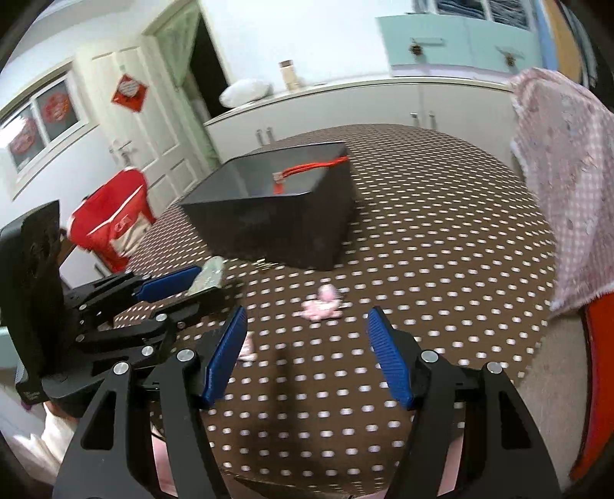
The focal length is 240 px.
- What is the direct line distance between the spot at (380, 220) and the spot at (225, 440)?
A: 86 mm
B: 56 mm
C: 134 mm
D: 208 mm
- D: 208 mm
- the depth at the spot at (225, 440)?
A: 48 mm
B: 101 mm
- B: 101 mm
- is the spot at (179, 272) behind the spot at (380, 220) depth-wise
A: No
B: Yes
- A: No
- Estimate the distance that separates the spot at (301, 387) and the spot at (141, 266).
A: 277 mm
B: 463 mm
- A: 277 mm
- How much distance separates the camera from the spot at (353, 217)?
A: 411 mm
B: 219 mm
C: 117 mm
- B: 219 mm
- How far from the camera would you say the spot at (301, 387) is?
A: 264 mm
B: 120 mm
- B: 120 mm
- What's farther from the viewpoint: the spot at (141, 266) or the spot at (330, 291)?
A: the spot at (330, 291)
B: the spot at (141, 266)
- B: the spot at (141, 266)
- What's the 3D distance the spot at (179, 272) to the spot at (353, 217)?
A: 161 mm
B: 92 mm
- A: 161 mm
